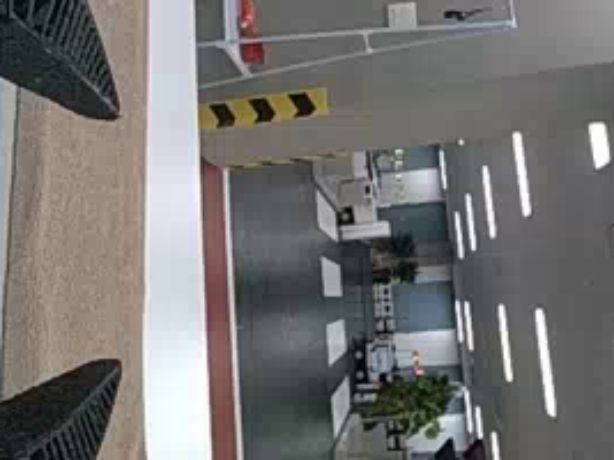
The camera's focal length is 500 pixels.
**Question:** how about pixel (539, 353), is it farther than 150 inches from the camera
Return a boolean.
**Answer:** true

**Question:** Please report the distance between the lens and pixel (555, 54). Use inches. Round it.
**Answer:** approximately 80 inches

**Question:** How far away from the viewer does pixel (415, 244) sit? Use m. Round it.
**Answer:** approximately 9.91 metres

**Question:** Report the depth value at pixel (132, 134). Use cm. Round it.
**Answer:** approximately 48 centimetres

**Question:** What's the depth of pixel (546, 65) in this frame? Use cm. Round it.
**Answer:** approximately 204 centimetres

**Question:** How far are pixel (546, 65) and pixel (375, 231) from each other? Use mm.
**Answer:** approximately 7048 millimetres

